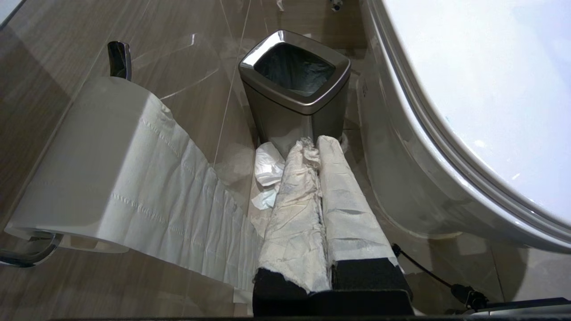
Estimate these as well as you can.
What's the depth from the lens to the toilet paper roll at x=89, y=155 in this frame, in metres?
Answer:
Roughly 0.168 metres.
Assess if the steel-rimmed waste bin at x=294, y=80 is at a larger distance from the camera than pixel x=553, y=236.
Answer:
Yes.
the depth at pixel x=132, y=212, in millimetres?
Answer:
It's about 178 millimetres away.
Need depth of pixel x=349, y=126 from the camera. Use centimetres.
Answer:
About 93.7 centimetres.
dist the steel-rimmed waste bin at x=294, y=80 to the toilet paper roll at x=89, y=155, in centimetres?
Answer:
My estimate is 63.4 centimetres.
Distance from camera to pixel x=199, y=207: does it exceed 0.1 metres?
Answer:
Yes.
